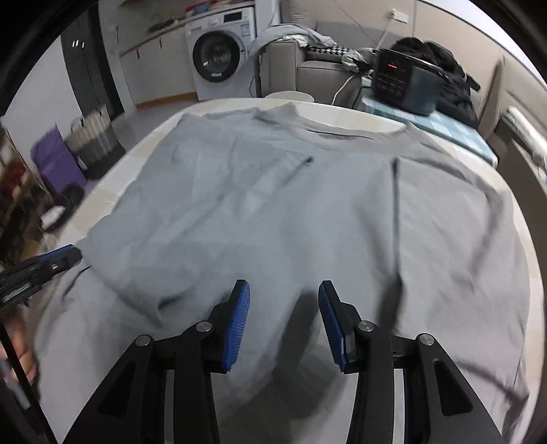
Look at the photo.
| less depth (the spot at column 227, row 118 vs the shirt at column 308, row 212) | shirt at column 308, row 212 |
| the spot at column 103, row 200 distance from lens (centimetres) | 19.5 |
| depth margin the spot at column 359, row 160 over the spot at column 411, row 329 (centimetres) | 10.0 |
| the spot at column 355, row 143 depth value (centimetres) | 23.1 |
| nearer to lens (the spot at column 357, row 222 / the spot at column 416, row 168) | spot at column 357, row 222 |
